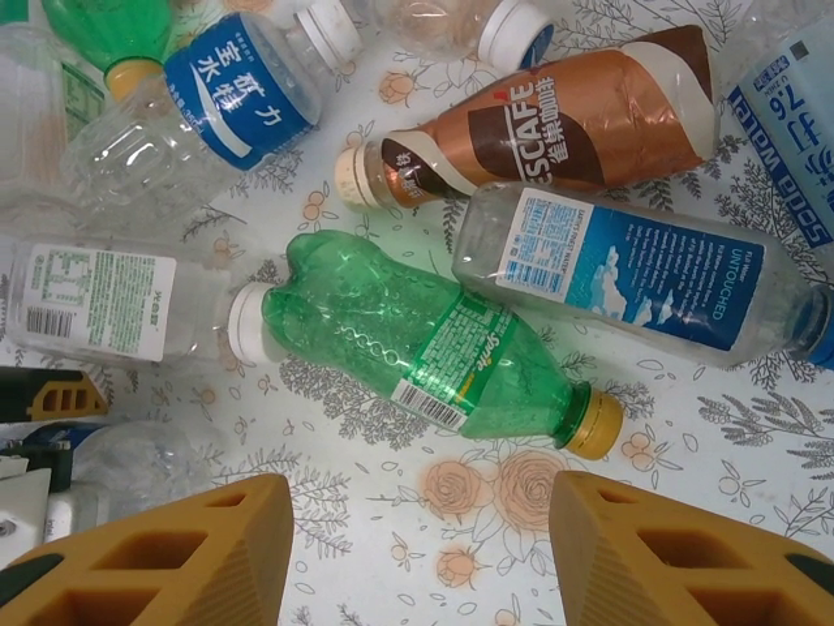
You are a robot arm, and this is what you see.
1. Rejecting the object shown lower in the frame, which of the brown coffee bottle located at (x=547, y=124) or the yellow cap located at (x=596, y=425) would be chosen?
the brown coffee bottle
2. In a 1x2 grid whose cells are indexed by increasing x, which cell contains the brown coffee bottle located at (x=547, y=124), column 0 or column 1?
column 1
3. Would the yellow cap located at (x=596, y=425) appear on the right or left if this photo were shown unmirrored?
right
